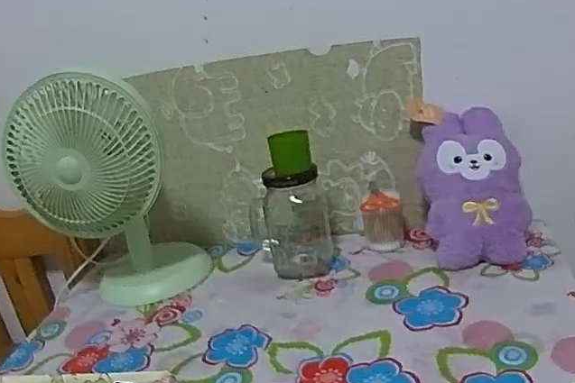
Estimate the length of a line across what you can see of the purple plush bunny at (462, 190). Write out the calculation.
Physical size ≈ 12.3 cm
Edge pixels: (426, 196), (519, 181)
Size in pixels = √((519 - 426)² + (196 - 181)²) = 94 px
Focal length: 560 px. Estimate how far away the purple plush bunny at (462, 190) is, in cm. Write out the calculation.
Distance from the camera = focal length · physical size / size in pixels = 560 · 12.3 / 94 = 73.3 cm
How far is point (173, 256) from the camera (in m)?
0.78
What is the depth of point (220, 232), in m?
0.86
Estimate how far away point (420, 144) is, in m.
0.79
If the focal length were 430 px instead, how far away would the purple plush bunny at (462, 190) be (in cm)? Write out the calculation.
Distance from the camera = focal length · physical size / size in pixels = 430 · 12.3 / 94 = 56.3 cm
